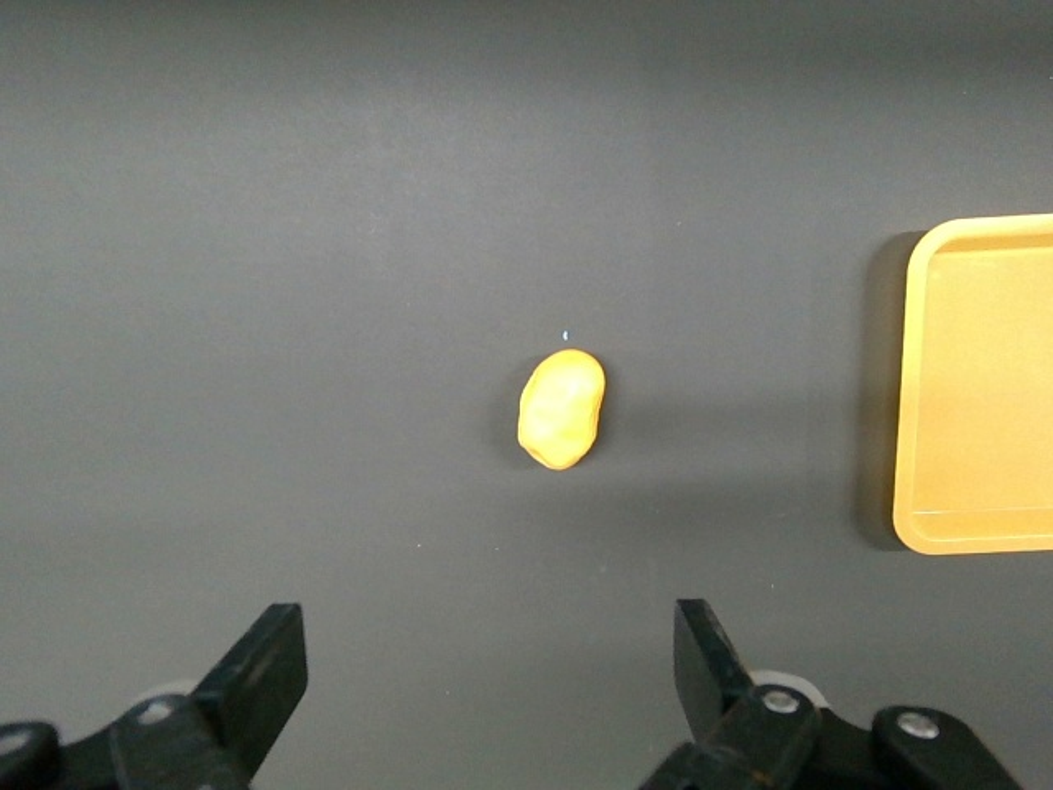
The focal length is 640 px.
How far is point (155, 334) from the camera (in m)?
0.52
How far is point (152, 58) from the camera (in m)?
0.48
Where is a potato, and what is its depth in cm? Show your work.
Position in the image: (561, 410)
Endpoints: (551, 468), (570, 349)
Apparent size = √((570 - 551)² + (468 - 349)²) = 121 px
Actual size ≈ 9.3 cm
Depth = focal length × actual size / apparent size = 640 × 9.3 / 121 = 49.2 cm
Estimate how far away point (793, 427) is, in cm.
52.5
